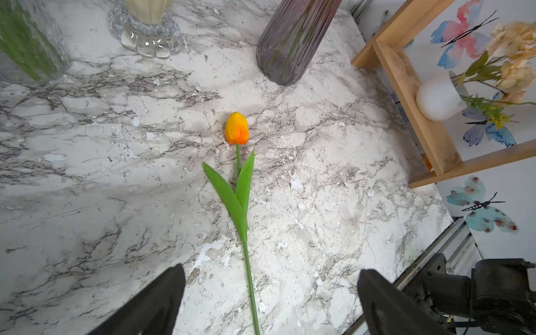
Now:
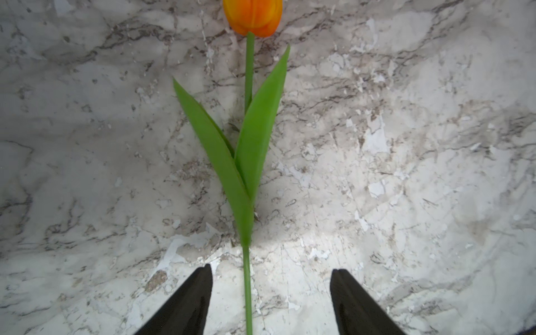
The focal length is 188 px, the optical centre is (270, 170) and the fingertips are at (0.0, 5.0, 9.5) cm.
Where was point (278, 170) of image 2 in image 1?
[254, 201]
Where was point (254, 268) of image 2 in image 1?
[250, 258]
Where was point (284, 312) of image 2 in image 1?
[270, 286]
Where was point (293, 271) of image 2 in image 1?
[271, 257]
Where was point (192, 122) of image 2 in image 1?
[212, 181]
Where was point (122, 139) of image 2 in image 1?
[175, 192]
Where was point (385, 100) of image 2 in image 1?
[295, 166]
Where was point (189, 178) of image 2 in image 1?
[210, 209]
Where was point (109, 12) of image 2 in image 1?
[172, 137]
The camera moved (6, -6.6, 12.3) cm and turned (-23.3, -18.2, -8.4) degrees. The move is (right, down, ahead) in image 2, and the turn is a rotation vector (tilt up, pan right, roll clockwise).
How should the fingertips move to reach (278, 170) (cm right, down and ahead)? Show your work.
In image 1: (254, 201)
Lens distortion: small, but non-square pixels can throw off triangulation
Depth: about 14.0 cm
Right of the camera = (x - centre x) * depth / focal length = (278 - 270) * 14.0 / 188 = 0.6 cm
Down from the camera = (y - centre y) * depth / focal length = (170 - 170) * 14.0 / 188 = 0.0 cm
From the fingertips = (right, down, depth) - fingertips = (0.6, 0.0, 14.0) - (0.0, 5.0, 9.5) = (0.6, -5.0, 4.5) cm
Between the fingers? no
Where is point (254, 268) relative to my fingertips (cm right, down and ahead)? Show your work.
In image 1: (250, 258)
Lens distortion: small
With the camera's turn undone = (250, 258) rotated by (23.3, 18.2, 8.4) degrees = (304, 177)
Disparity in y = 177 - 268 = -91 px
Pixels from centre = 177 - 170 = 7 px
Depth = (focal length * move down - pixels from centre * move ahead) / disparity = (188 * (-6.6) - 7 * 12.3) / (-91) = (-1240.8 - 86.1) / (-91) = -1326.9 / (-91) = 14.6 cm
Right of the camera: about -1.2 cm
Down from the camera: about 7.1 cm
From the fingertips = (right, down, depth) - fingertips = (-1.2, 7.1, 14.6) - (0.0, 5.0, 9.5) = (-1.2, 2.1, 5.1) cm
Between the fingers? no
